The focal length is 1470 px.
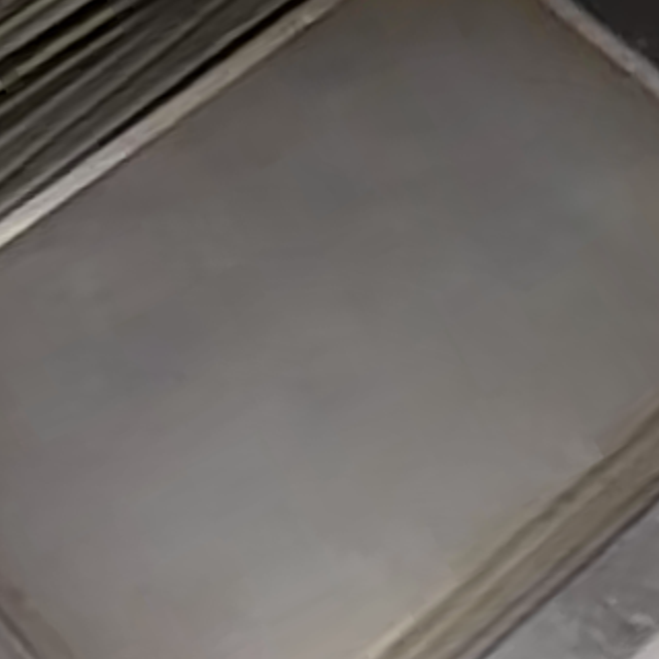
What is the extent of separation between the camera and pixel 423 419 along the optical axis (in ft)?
2.42

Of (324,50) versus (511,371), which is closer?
(511,371)

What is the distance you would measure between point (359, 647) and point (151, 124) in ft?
1.07

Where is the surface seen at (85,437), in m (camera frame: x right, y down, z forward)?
(-0.122, 0.055, 0.744)

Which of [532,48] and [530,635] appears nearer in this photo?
[530,635]

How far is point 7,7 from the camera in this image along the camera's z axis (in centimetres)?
77.7

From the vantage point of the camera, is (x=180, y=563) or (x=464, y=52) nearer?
(x=180, y=563)

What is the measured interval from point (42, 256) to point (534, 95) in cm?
27.7

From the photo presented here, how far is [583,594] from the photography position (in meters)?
0.72

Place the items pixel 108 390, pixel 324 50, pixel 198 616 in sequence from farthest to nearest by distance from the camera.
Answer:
pixel 324 50
pixel 108 390
pixel 198 616

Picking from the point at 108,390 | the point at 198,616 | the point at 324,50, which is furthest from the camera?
the point at 324,50

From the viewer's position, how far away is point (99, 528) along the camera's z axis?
0.72 m

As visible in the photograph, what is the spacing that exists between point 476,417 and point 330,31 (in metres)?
0.25

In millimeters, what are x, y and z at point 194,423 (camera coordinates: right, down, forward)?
(-68, 48, 746)

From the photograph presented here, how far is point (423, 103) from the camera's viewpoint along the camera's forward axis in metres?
0.82

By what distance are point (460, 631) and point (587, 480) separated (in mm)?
97

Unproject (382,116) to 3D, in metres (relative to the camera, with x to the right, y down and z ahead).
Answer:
(0.029, -0.116, 0.814)

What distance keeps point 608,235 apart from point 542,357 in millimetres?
78

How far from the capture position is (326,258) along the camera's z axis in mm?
786

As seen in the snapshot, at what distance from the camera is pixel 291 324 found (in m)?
0.77

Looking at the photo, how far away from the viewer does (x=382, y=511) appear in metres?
0.71

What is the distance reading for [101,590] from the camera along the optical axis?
0.70m

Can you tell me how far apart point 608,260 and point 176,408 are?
23.7 centimetres
